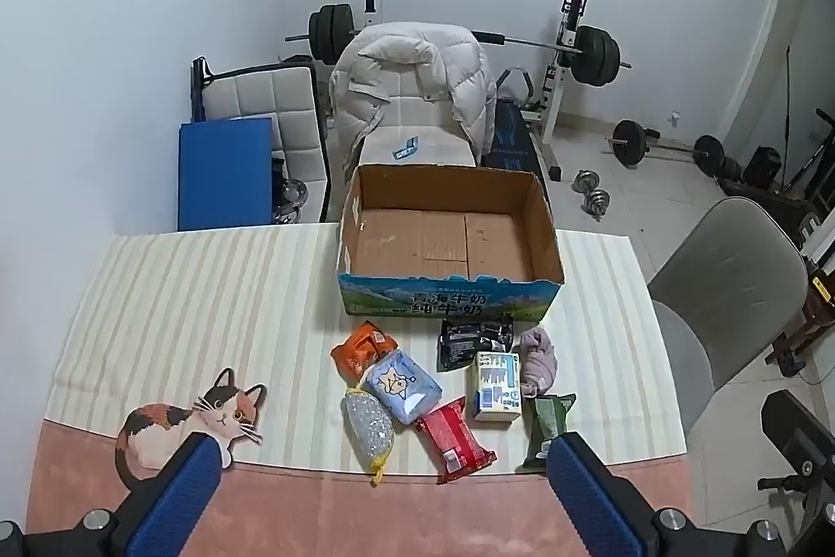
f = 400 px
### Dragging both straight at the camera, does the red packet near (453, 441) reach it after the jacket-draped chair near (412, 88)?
no

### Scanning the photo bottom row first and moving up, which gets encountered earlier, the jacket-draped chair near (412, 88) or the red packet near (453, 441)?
the red packet

